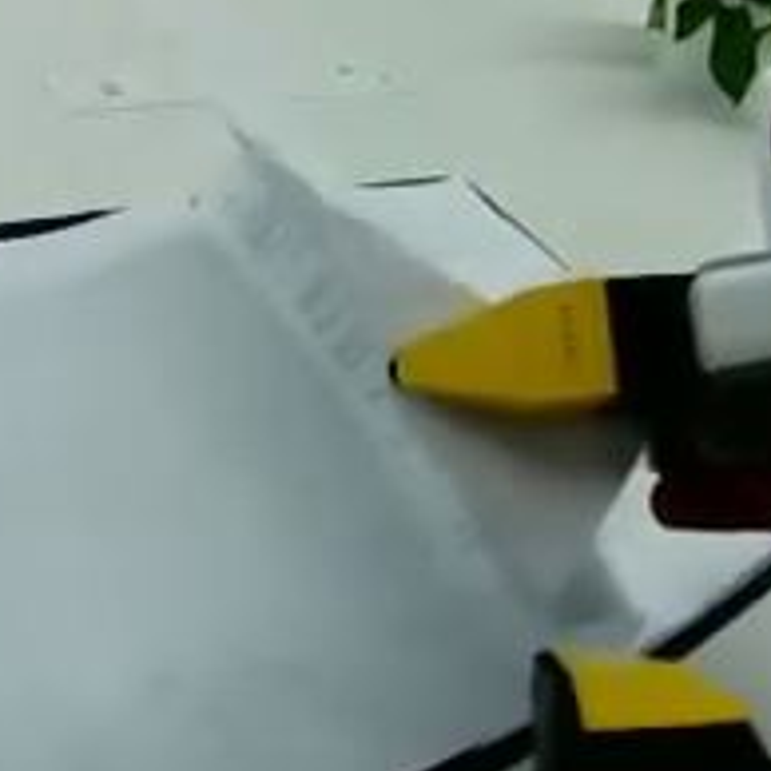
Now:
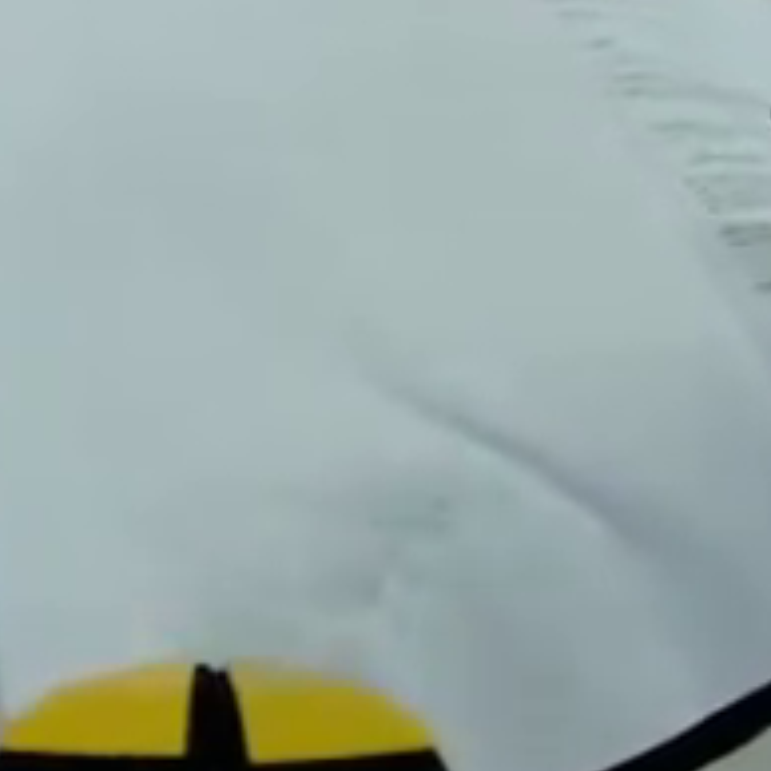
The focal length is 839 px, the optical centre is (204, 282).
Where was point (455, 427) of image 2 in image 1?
[209, 646]
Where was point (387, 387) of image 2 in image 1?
[164, 626]
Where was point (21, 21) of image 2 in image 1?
out of view
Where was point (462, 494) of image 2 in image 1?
[215, 687]
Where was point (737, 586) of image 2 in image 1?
[423, 724]
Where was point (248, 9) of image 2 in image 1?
[68, 352]
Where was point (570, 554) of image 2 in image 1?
[290, 716]
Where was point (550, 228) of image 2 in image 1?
[285, 497]
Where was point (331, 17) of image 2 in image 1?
[129, 349]
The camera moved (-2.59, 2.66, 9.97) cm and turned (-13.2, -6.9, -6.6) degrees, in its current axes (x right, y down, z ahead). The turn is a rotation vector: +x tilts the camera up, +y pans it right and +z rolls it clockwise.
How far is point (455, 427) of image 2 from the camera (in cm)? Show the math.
In image 1: (209, 646)
Lens distortion: too large to triangulate
Depth by eye: about 15.3 cm
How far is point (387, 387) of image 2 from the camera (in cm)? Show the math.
In image 1: (164, 626)
Lens distortion: too large to triangulate
Depth by eye: about 15.7 cm
